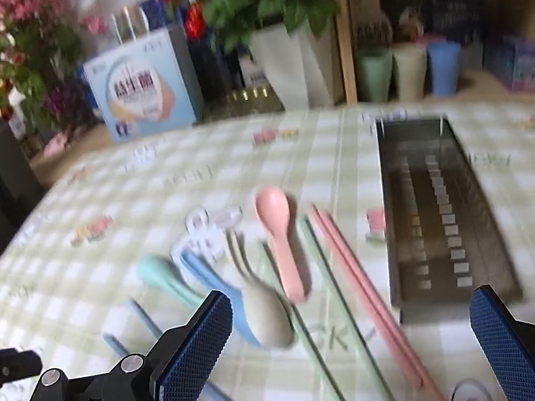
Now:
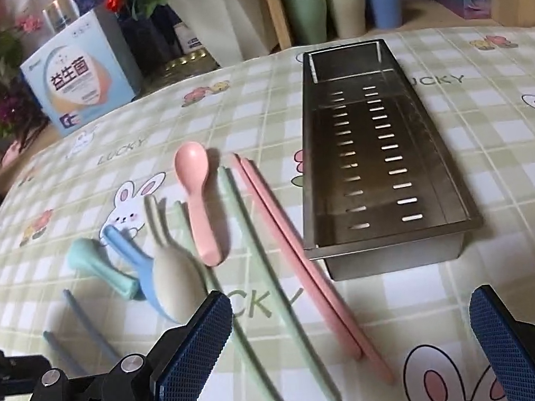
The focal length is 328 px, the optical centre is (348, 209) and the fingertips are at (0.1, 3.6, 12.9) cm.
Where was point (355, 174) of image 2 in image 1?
[419, 238]
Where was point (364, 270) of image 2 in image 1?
[426, 321]
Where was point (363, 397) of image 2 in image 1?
out of view
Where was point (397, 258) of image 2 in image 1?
[451, 314]
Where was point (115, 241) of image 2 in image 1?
[193, 265]
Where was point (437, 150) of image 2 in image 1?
[487, 225]
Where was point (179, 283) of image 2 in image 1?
[268, 315]
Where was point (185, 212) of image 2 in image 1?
[267, 251]
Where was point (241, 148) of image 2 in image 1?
[317, 200]
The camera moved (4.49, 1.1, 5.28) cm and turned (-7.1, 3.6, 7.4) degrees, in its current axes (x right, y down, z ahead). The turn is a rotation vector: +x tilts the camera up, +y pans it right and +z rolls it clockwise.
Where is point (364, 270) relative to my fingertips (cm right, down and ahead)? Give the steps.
Same point in image 1: (426, 321)
Lens distortion: too large to triangulate
Depth ≈ 19.4 cm
Right of the camera = (x − centre x) × depth ÷ focal length = (364 − 348) × 19.4 ÷ 328 = 0.9 cm
Down from the camera = (y − centre y) × depth ÷ focal length = (270 − 209) × 19.4 ÷ 328 = 3.6 cm
From the fingertips = (right, down, depth) − fingertips = (0.9, 3.6, 19.4) − (0.1, 3.6, 12.9) = (0.8, 0.0, 6.5) cm
If I closed now, would that point be between the fingertips? no
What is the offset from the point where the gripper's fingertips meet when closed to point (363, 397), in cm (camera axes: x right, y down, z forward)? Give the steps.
Same point in image 1: out of view, so can't triangulate
Depth ≈ 15.2 cm
Right of the camera ≈ 0.8 cm
Down from the camera ≈ 9.9 cm
From the fingertips = (right, down, depth) − fingertips = (0.8, 9.9, 15.2) − (0.1, 3.6, 12.9) = (0.7, 6.3, 2.3) cm
If I closed now, would that point be between the fingertips? no
